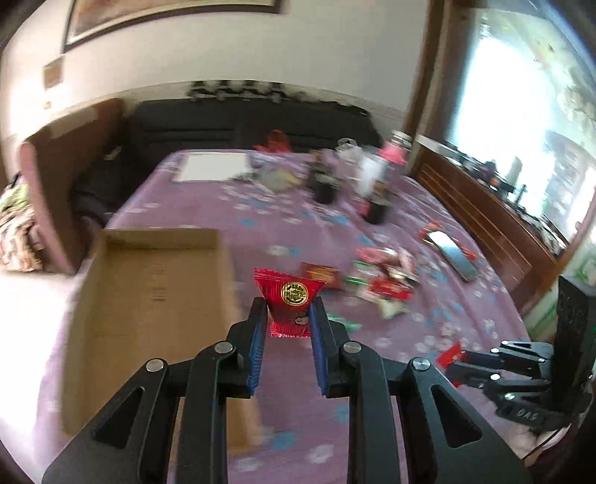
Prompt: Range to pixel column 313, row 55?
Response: 1249 millimeters

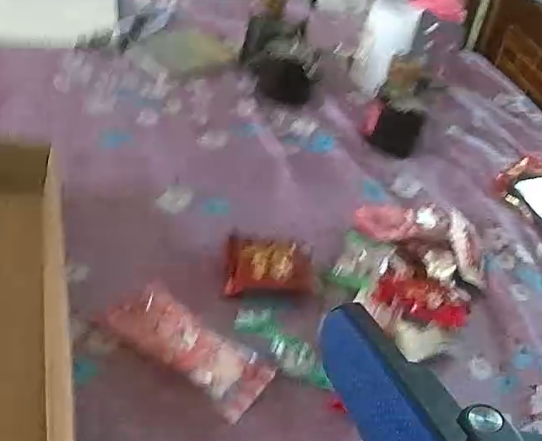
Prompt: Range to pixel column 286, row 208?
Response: 404 millimeters

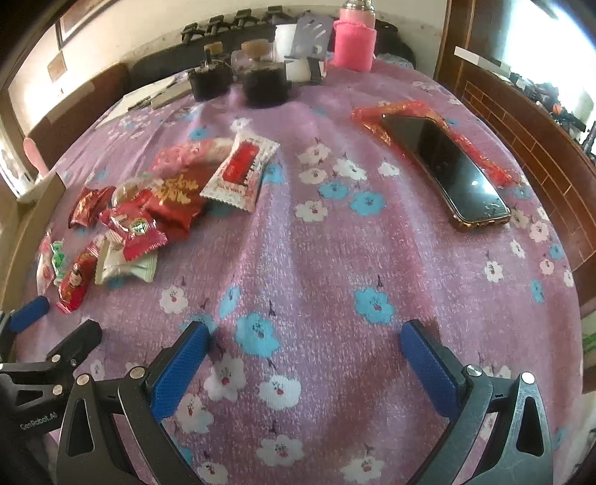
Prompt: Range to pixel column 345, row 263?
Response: 130 millimeters

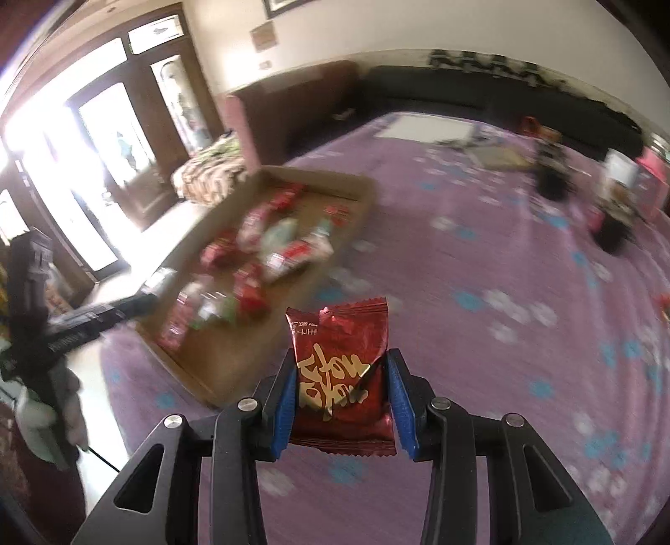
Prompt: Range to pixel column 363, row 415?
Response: 97 millimeters

